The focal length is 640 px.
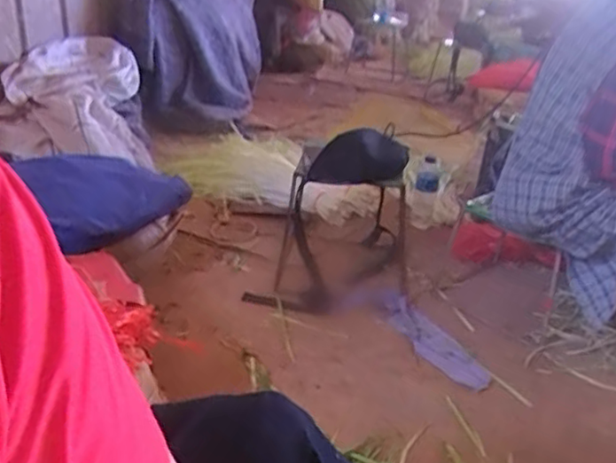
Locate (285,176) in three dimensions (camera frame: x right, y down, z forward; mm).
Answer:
(-64, -159, 1883)

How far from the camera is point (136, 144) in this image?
191.0 centimetres

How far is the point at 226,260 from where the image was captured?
1585 millimetres

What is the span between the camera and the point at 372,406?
1151mm

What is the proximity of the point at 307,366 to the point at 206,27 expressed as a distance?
5.365 ft

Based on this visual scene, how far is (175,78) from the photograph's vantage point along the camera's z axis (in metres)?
2.431

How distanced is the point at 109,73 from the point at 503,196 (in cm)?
139.3

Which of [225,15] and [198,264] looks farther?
[225,15]

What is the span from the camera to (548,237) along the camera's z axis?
121.9 cm

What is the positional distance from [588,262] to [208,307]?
0.802 meters

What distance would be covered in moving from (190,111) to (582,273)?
169.8cm

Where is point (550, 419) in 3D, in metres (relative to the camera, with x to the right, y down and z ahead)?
(0.462, 0.357, 1.204)

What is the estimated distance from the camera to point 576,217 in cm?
118.5

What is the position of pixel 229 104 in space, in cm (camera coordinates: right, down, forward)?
(-31.1, -50.1, 255.8)

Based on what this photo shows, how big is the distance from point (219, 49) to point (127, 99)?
53.9 cm

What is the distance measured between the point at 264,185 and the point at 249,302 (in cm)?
60.3

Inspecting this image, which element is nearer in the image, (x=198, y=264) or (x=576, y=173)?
(x=576, y=173)

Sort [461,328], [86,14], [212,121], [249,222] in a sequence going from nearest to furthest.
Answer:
1. [461,328]
2. [249,222]
3. [86,14]
4. [212,121]

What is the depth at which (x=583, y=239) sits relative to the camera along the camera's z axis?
1219 mm

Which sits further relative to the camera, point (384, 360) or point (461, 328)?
point (461, 328)

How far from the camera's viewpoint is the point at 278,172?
1919 millimetres

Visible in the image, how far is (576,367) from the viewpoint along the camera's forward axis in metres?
1.288

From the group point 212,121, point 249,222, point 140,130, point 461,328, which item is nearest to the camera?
point 461,328
